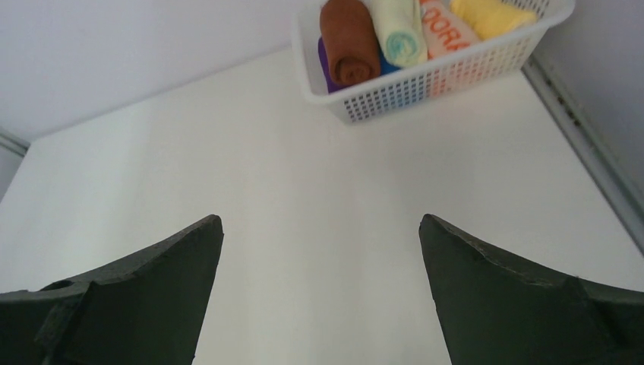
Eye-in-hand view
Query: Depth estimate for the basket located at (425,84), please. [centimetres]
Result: ~45.6 centimetres
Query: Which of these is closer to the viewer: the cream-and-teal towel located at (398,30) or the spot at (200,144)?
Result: The cream-and-teal towel located at (398,30)
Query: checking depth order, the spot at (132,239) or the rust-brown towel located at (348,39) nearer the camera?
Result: The rust-brown towel located at (348,39)
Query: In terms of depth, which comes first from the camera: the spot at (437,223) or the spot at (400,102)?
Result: The spot at (437,223)
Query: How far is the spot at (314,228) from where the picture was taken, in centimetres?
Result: ~45.0 centimetres
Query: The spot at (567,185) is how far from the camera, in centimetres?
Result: ~36.7 centimetres
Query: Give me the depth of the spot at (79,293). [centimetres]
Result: ~6.4 centimetres
